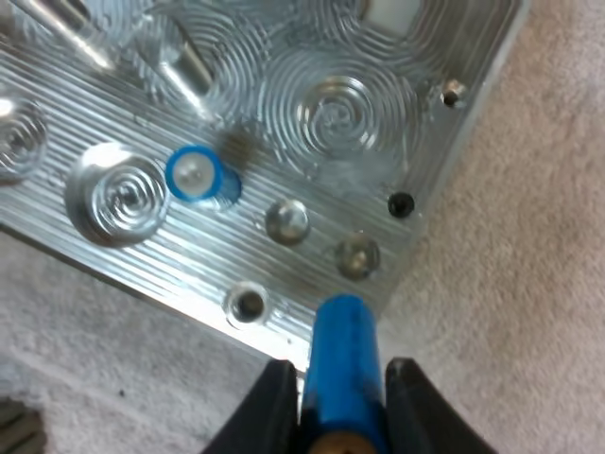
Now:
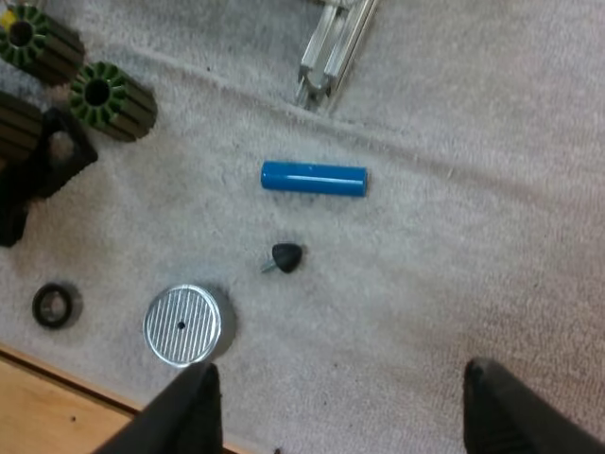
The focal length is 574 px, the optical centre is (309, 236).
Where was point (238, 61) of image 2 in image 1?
[164, 384]
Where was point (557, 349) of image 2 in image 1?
out of view
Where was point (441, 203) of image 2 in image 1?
out of view
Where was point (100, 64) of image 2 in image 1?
out of view
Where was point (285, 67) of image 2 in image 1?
[228, 398]
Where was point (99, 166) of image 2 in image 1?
out of view
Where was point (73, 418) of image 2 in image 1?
out of view
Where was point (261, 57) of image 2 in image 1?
[196, 382]
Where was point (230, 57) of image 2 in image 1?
[153, 378]
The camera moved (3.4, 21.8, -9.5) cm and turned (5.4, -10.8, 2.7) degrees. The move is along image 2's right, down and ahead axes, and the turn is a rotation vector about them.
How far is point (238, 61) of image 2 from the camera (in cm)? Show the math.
Match in image 1: (164, 384)
Lens distortion: small
Without the rotation = (164, 384) rotated by (-5.4, 10.8, -2.7) degrees = (281, 443)
Parallax in y = 443 − 61 = 382 px
Pixels from centre = 443 − 236 = 207 px
Depth = (focal length × move down − pixels from centre × move ahead) / parallax = (574 × 21.8 − 207 × (-9.5)) / 382 = (12513.2 − (-1966.5)) / 382 = 14479.7 / 382 = 37.9 cm
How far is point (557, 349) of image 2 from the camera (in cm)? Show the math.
Match in image 1: out of view, so can't triangulate
Depth by eye ≈ 32.9 cm
